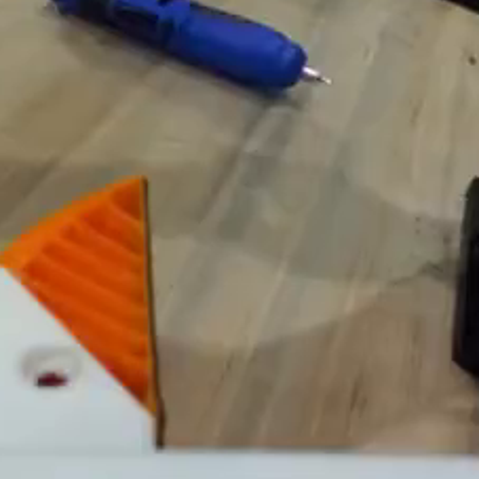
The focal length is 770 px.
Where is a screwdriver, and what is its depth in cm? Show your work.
Pixel: (178, 26)
Endpoints: (175, 58), (195, 0)
Span in the image = sqrt((195 - 175)^2 + (58 - 0)^2) = 61 px
Physical span ≈ 4.5 cm
Distance = focal length * physical span / span in the image = 770 * 4.5 / 61 = 56.8 cm
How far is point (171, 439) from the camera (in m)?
0.326
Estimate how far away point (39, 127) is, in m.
0.477
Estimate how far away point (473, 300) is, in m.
0.429
